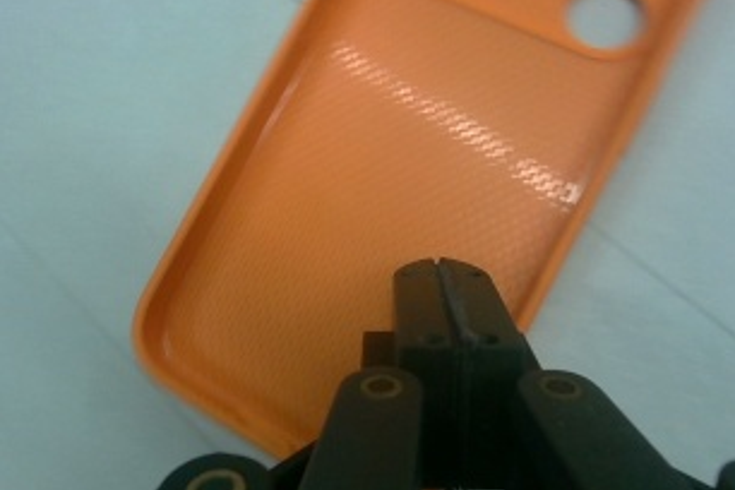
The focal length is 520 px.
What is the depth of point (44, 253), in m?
0.130
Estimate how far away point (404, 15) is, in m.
0.124
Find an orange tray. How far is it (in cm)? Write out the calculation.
Position in the image: (433, 130)
Edges: (254, 96), (559, 264)
Span in the image = √((559 − 254)² + (264 − 96)²) = 348 px
Actual span ≈ 8.2 cm
Distance = focal length × actual span ÷ span in the image = 520 × 8.2 ÷ 348 = 12.3 cm
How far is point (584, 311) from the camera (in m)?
0.111
